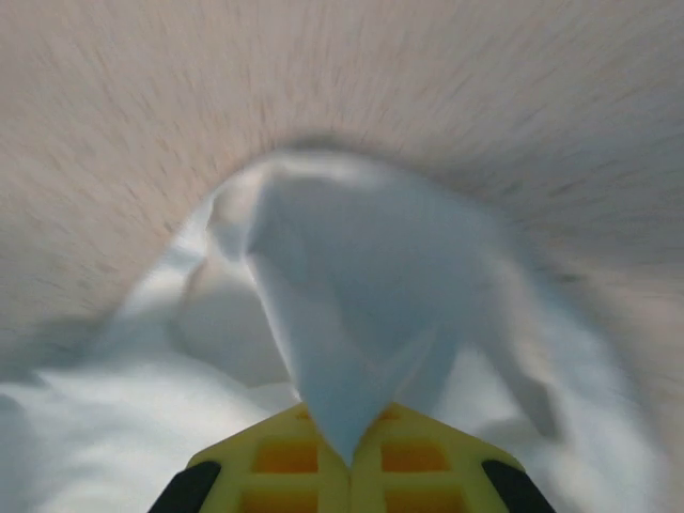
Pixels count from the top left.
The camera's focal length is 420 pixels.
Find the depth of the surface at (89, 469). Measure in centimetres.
21.5 centimetres.
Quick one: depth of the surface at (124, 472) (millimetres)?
212 millimetres.
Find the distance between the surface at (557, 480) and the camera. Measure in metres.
0.169 metres.
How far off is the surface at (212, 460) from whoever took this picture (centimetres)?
6.4 centimetres.
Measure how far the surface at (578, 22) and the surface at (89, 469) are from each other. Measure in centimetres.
32.9 centimetres.
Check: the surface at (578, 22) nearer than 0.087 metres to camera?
No.
